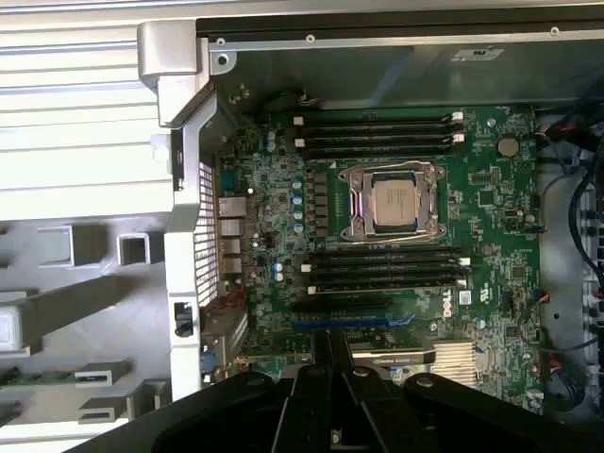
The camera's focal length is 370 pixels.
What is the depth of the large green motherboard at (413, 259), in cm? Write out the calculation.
True size ≈ 28.7 cm
Edges: (242, 259), (539, 259)
Size in pixels = 539 - 242 = 297 px
Depth = focal length · true size / size in pixels = 370 · 28.7 / 297 = 35.8 cm
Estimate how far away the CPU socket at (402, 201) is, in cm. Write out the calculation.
True size ≈ 8.1 cm
Edges: (350, 203), (436, 200)
Size in pixels = √((436 - 350)² + (203 - 200)²) = 86 px
Depth = focal length · true size / size in pixels = 370 · 8.1 / 86 = 34.8 cm
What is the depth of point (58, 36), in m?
0.377
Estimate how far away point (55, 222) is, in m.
0.372
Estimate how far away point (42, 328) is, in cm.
25.5
